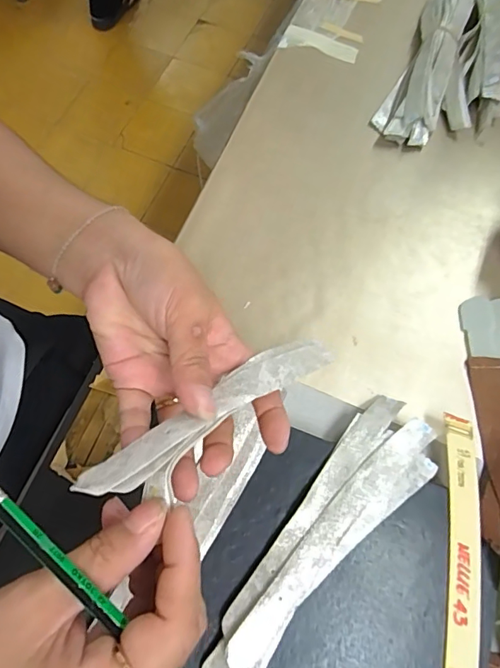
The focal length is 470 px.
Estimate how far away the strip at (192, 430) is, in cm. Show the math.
Edge pixels: (91, 495), (314, 343)
Real size ≈ 14.0 cm
Size in pixels = √((314 − 91)² + (495 − 343)²) = 270 px
Distance = focal length × real size ÷ size in pixels = 470 × 14.0 ÷ 270 = 24.4 cm
